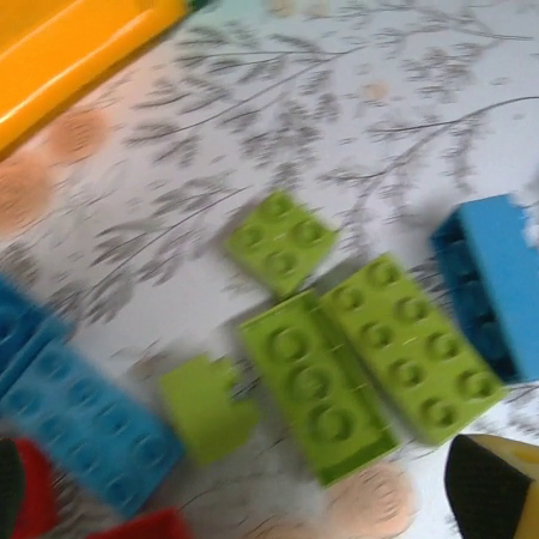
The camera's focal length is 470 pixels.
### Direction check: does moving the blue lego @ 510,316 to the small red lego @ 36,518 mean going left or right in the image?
left

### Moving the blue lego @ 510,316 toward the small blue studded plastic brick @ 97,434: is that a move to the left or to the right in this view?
left

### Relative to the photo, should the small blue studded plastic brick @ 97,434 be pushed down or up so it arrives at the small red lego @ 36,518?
down

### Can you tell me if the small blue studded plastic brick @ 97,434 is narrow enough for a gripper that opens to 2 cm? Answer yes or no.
no

